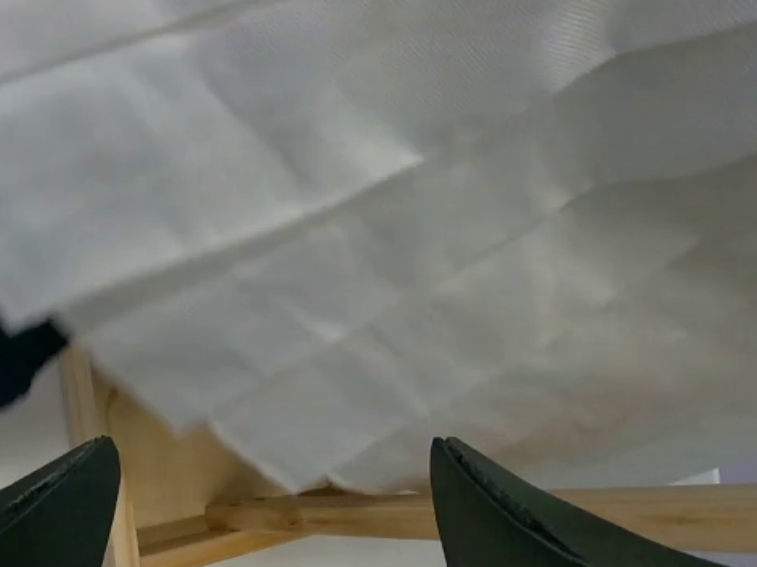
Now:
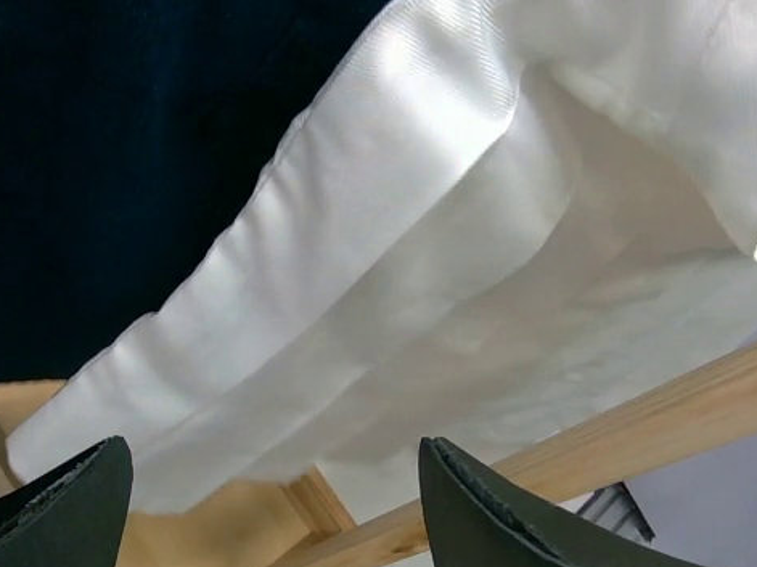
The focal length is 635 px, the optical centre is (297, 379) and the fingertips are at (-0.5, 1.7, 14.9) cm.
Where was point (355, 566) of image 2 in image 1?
[408, 527]
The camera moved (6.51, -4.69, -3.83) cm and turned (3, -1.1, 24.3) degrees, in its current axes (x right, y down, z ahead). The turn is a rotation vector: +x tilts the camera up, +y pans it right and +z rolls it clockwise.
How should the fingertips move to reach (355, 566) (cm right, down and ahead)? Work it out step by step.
In image 1: (408, 527)
Lens distortion: small
With the camera's turn undone = (408, 527) rotated by (-3, 1.1, -24.3) degrees = (481, 500)
Parallax in x = 481 - 355 = 126 px
Pixels from centre = 481 - 297 = 184 px
Depth = (focal length * move right - pixels from centre * move ahead) / parallax = (635 * 6.51 - 184 * (-3.83)) / 126 = (4133.85 - (-704.72)) / 126 = 4838.57 / 126 = 38.4 cm
Right of the camera = (x - centre x) * depth / focal length = (355 - 297) * 38.4 / 635 = 3.5 cm
Down from the camera = (y - centre y) * depth / focal length = (566 - 379) * 38.4 / 635 = 11.3 cm
Offset = (right, down, depth) - fingertips = (3.5, 11.3, 38.4) - (-0.5, 1.7, 14.9) = (4.0, 9.6, 23.5) cm
Between the fingers? no
